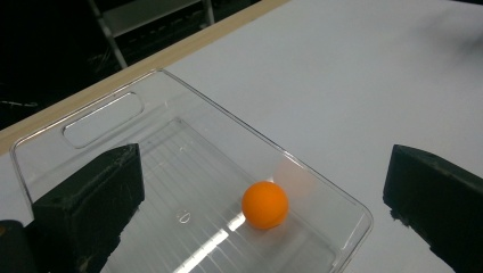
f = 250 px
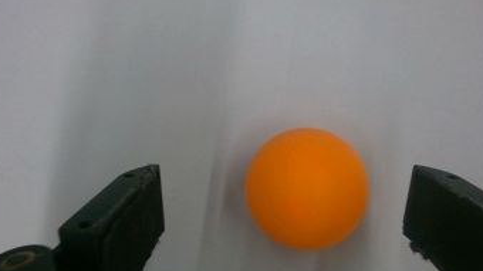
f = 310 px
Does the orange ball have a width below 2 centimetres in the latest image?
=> Nope
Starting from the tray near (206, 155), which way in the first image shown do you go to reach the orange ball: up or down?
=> Down
